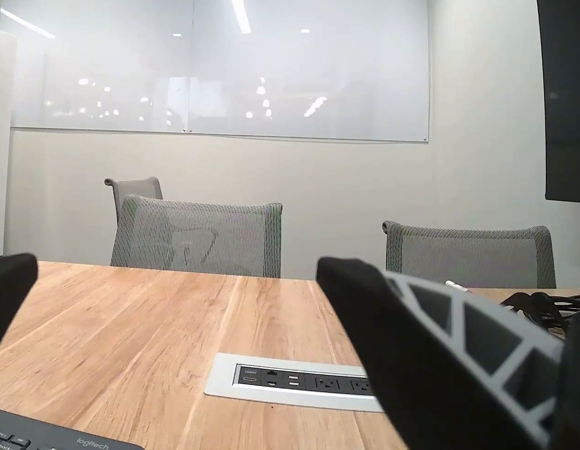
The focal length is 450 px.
(1) At what distance from the camera does the spot at <157, 7> appear in m?
Solution: About 2.75 m.
(2) At what distance from the camera does the spot at <16, 53> appear in m?
Solution: About 2.53 m.
(3) At what distance from the camera does the spot at <560, 276> appear in m?
Solution: About 1.57 m.
